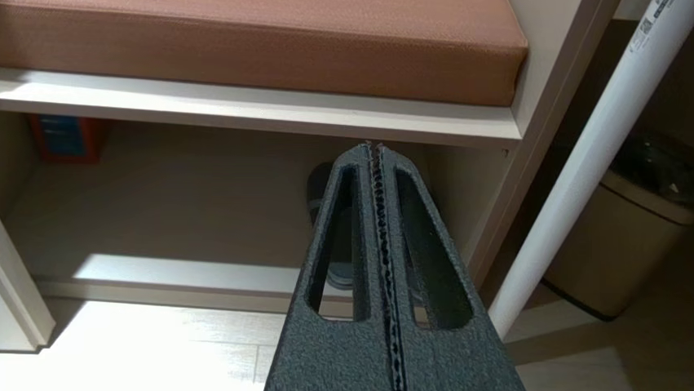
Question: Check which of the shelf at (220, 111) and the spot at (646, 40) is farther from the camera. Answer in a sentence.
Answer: Of the shelf at (220, 111) and the spot at (646, 40), the one with the larger depth is the shelf at (220, 111).

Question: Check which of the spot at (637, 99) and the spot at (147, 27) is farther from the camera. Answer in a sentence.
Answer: Of the spot at (637, 99) and the spot at (147, 27), the one with the larger depth is the spot at (147, 27).

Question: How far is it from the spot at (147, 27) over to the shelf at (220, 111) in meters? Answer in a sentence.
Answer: Measured point to point, the spot at (147, 27) and the shelf at (220, 111) are 0.121 m apart.

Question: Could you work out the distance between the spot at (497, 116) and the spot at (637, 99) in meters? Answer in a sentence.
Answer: distance from the spot at (497, 116) to the spot at (637, 99) is roughly 0.178 m

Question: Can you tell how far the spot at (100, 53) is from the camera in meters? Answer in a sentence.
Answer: In this image, the depth of the spot at (100, 53) is roughly 0.593 m.

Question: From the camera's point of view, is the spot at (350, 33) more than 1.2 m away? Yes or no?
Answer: no

